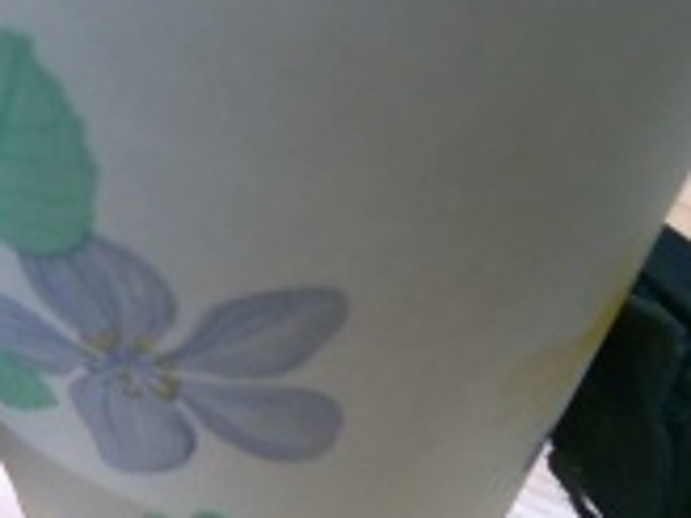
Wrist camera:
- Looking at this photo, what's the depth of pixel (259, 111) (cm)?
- 4.2 cm.
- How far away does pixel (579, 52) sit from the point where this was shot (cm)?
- 4.3 cm.
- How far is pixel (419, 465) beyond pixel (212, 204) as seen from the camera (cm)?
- 2.2 cm.
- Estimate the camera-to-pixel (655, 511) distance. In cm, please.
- 8.1 cm.
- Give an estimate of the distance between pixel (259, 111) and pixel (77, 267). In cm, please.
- 1.6 cm.
